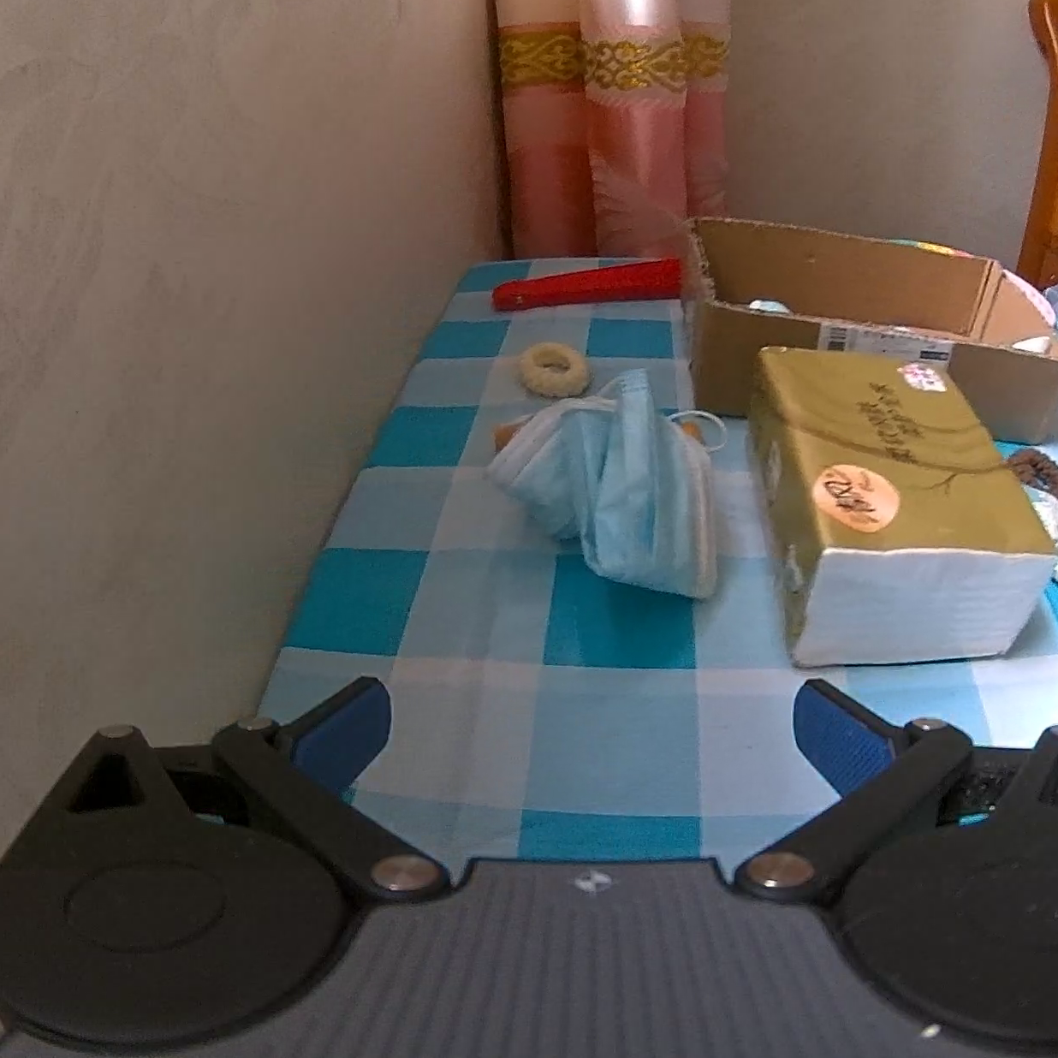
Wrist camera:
Input: Looking at this picture, how long is the blue face mask near (601, 471)? Use m. Just the number.
Output: 0.092
Input: How far are the blue face mask near (601, 471) and the cardboard box near (910, 543) from each other? Use m. Just the number.
Output: 0.115
